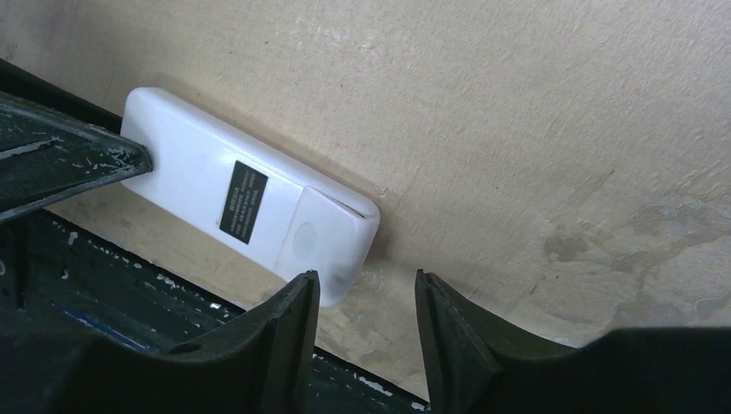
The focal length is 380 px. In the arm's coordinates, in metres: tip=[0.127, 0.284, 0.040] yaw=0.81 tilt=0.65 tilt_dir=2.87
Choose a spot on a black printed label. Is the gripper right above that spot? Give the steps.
Black printed label: pixel (247, 185)
Where the gripper would land: (390, 253)
Gap right in the image ≈ -0.061 m
Gap up in the image ≈ 0.032 m
Image right, in the arm's axes = (cos(yaw), sin(yaw)) = (cos(0.81), sin(0.81)) = (0.689, 0.724)
Image up, in the arm's axes = (-sin(yaw), cos(yaw)) = (-0.724, 0.689)
Move = gap right · image right + gap up · image up = -0.061 · (0.689, 0.724) + 0.032 · (-0.724, 0.689) = (-0.065, -0.022) m
Target = tip + move = (0.127, 0.284) + (-0.065, -0.022) = (0.062, 0.262) m
Length of the move = √((-0.065)² + (-0.022)²) = 0.069 m
Lined up (within 0.02 m)? 0.069 ≥ 0.02, so no
